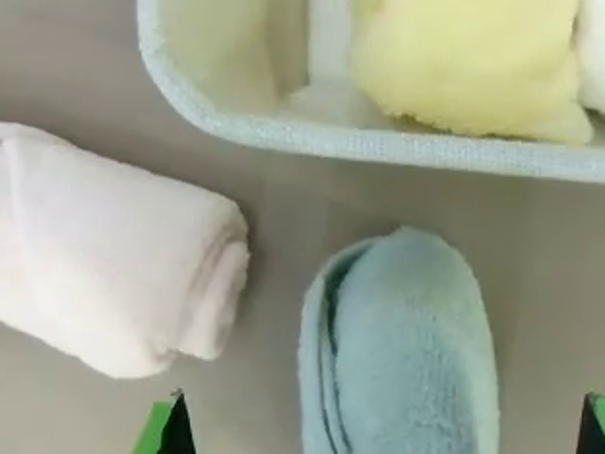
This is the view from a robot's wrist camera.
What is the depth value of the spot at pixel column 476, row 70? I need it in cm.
21.2
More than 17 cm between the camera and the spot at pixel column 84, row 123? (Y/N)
Y
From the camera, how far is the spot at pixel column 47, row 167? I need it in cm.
27.8
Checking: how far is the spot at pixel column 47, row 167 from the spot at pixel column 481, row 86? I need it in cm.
17.5
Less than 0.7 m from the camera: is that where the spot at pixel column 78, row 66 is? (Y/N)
Y
